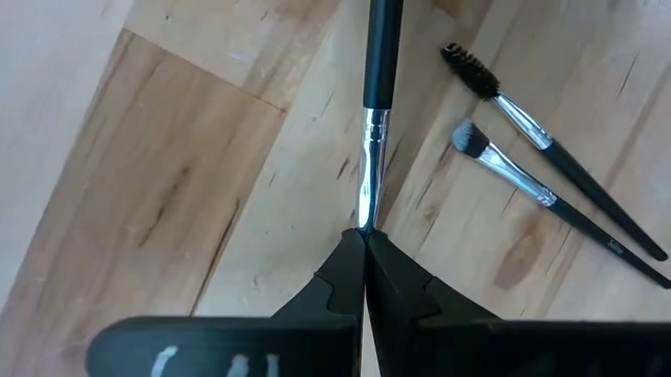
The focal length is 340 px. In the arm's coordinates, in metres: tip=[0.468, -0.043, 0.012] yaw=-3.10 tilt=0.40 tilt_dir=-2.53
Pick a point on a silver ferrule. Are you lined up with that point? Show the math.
Silver ferrule: pixel (366, 211)
Where the gripper would land: (365, 248)
Gap right in the picture ≈ -0.001 m
Gap up in the picture ≈ 0.013 m
Picture right, in the arm's axes = (cos(yaw), sin(yaw)) = (cos(-3.10), sin(-3.10)) = (-0.999, -0.042)
Picture up, in the arm's axes = (-sin(yaw), cos(yaw)) = (0.042, -0.999)
Move = gap right * picture right + gap up * picture up = -0.001 * (-0.999, -0.042) + 0.013 * (0.042, -0.999) = (0.002, -0.013) m
New position = tip + move = (0.468, -0.043) + (0.002, -0.013) = (0.470, -0.056) m
Distance to move = sqrt(0.002^2 + (-0.013)^2) = 0.013 m
Lined up (within 0.02 m)? 0.013 < 0.02, so yes
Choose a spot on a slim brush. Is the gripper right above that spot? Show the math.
Slim brush: pixel (376, 63)
Where the gripper would land: (365, 248)
Gap right in the picture ≈ -0.003 m
Gap up in the picture ≈ 0.055 m
Picture right, in the arm's axes = (cos(yaw), sin(yaw)) = (cos(-3.10), sin(-3.10)) = (-0.999, -0.042)
Picture up, in the arm's axes = (-sin(yaw), cos(yaw)) = (0.042, -0.999)
Move = gap right * picture right + gap up * picture up = -0.003 * (-0.999, -0.042) + 0.055 * (0.042, -0.999) = (0.005, -0.055) m
New position = tip + move = (0.468, -0.043) + (0.005, -0.055) = (0.473, -0.098) m
Distance to move = sqrt(0.005^2 + (-0.055)^2) = 0.055 m
Lined up (within 0.02 m)? 0.055 >= 0.02, so no
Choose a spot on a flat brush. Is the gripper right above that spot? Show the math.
Flat brush: pixel (524, 182)
Where the gripper would land: (365, 248)
Gap right in the picture ≈ 0.061 m
Gap up in the picture ≈ 0.019 m
Picture right, in the arm's axes = (cos(yaw), sin(yaw)) = (cos(-3.10), sin(-3.10)) = (-0.999, -0.042)
Picture up, in the arm's axes = (-sin(yaw), cos(yaw)) = (0.042, -0.999)
Move = gap right * picture right + gap up * picture up = 0.061 * (-0.999, -0.042) + 0.019 * (0.042, -0.999) = (-0.060, -0.022) m
New position = tip + move = (0.468, -0.043) + (-0.060, -0.022) = (0.408, -0.065) m
Distance to move = sqrt((-0.060)^2 + (-0.022)^2) = 0.064 m
Lined up (within 0.02 m)? 0.064 >= 0.02, so no
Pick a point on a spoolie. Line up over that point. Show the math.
Spoolie: pixel (492, 88)
Where the gripper would land: (365, 248)
Gap right in the picture ≈ 0.039 m
Gap up in the picture ≈ 0.051 m
Picture right, in the arm's axes = (cos(yaw), sin(yaw)) = (cos(-3.10), sin(-3.10)) = (-0.999, -0.042)
Picture up, in the arm's axes = (-sin(yaw), cos(yaw)) = (0.042, -0.999)
Move = gap right * picture right + gap up * picture up = 0.039 * (-0.999, -0.042) + 0.051 * (0.042, -0.999) = (-0.037, -0.053) m
New position = tip + move = (0.468, -0.043) + (-0.037, -0.053) = (0.431, -0.096) m
Distance to move = sqrt((-0.037)^2 + (-0.053)^2) = 0.065 m
Lined up before moving (within 0.02 m)? 0.065 >= 0.02, so no
